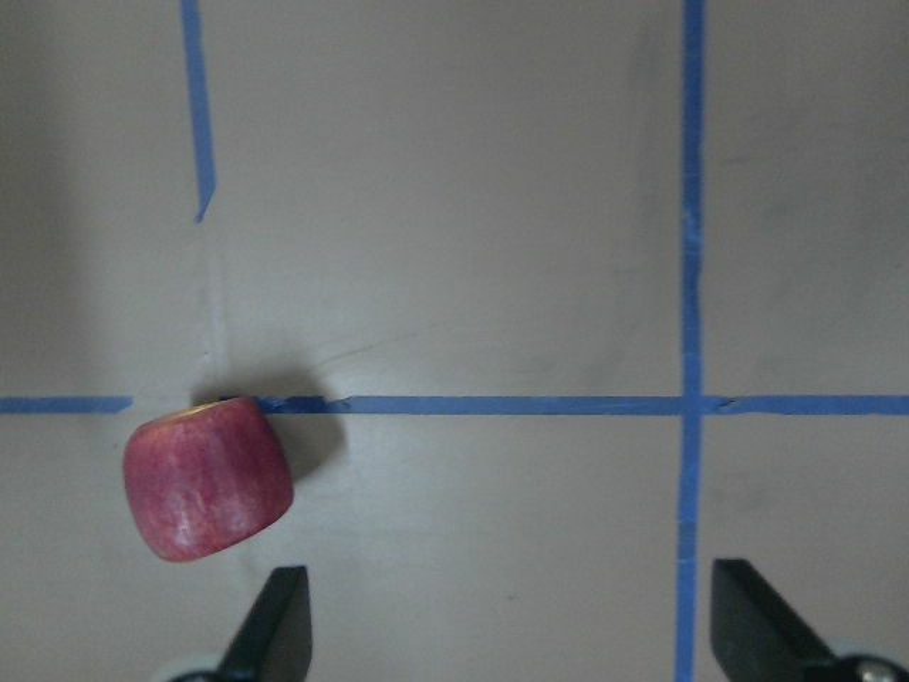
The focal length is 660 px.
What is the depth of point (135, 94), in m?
0.34
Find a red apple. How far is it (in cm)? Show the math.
Location: (206, 475)
Opposite edges: (181, 412), (230, 544)
Span in the image = sqrt((230 - 181)^2 + (544 - 412)^2) = 141 px
Physical span ≈ 6.6 cm
Distance from the camera = focal length * physical span / span in the image = 660 * 6.6 / 141 = 30.9 cm
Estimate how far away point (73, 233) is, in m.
0.35
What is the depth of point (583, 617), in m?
0.36
